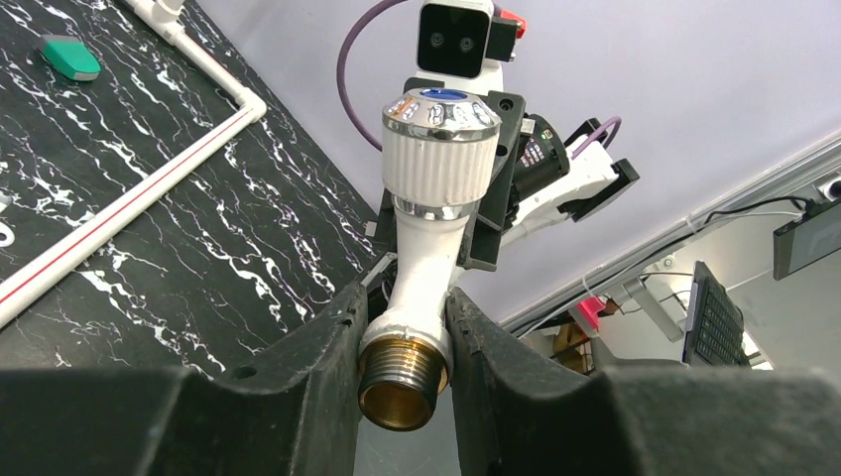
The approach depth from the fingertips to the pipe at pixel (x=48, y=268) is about 13.4 cm.
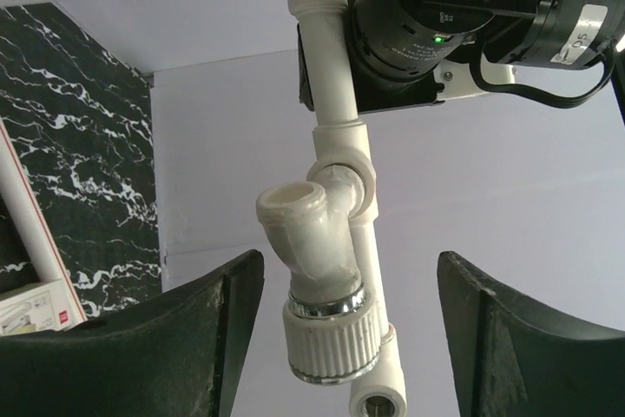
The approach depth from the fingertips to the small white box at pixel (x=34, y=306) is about 9.2 cm.
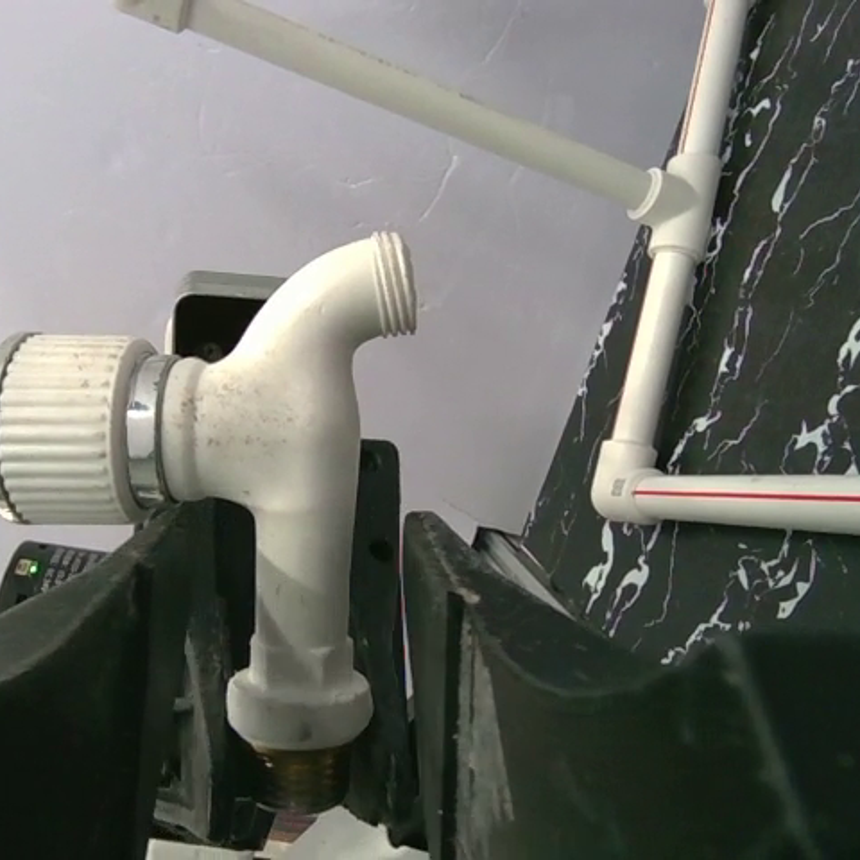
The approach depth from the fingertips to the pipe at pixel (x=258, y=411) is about 0.9 cm.
